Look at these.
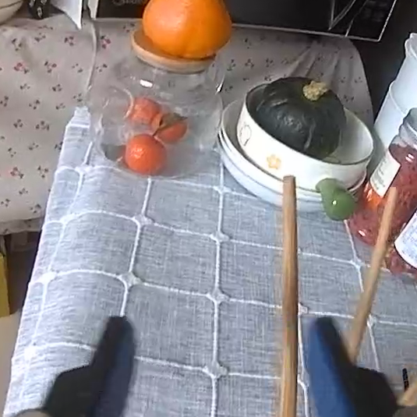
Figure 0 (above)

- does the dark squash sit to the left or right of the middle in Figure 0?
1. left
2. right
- 2
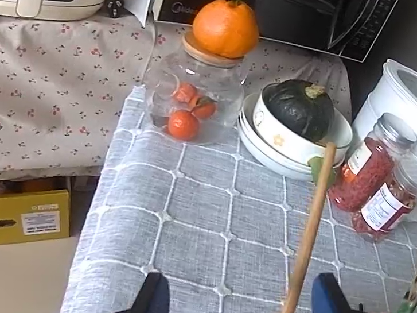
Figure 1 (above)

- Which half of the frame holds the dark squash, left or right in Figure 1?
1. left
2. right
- 2
